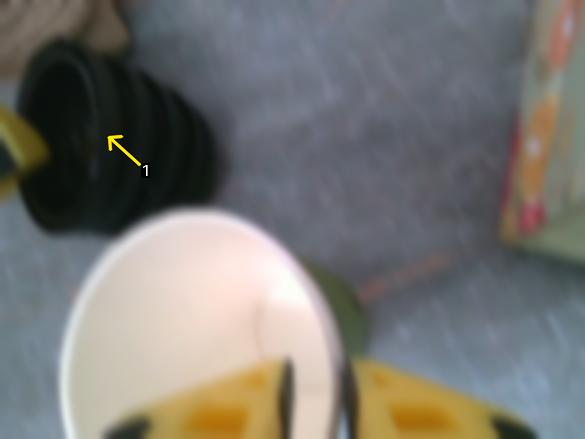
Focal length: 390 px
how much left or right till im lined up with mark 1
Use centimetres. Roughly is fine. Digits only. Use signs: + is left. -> +9
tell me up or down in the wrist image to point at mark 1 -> up
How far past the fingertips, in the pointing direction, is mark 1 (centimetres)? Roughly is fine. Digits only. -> 9
